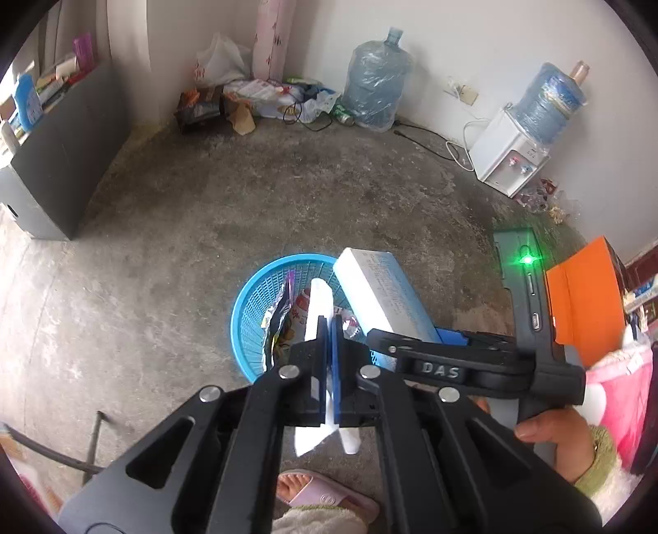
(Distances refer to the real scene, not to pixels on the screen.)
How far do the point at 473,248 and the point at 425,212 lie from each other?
0.230m

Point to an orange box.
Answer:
(584, 296)

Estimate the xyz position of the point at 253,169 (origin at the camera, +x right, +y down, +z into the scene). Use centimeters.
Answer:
(-25.2, -30.4, 76.1)

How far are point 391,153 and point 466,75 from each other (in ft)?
2.004

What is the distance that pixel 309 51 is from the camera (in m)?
0.915

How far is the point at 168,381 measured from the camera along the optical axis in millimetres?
446

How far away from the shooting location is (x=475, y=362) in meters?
0.107

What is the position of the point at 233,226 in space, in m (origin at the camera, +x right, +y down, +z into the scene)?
(-0.267, -0.099, 0.655)

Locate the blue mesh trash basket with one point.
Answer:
(251, 300)

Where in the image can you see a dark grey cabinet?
(58,164)

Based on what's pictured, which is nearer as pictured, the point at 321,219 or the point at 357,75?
the point at 321,219

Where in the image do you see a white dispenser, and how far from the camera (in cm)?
(510,158), 89.4 cm

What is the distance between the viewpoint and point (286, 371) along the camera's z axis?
8.0 cm

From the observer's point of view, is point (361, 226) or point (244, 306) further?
point (361, 226)

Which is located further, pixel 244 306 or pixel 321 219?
pixel 321 219

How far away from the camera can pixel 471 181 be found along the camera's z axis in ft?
3.399

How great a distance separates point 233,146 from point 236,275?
0.504 metres

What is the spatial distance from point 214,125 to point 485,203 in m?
1.224

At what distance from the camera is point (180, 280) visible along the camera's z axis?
0.558 metres

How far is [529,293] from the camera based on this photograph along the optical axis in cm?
10.4

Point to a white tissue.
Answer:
[320, 300]

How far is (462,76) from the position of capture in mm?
842

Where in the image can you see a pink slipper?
(321, 493)
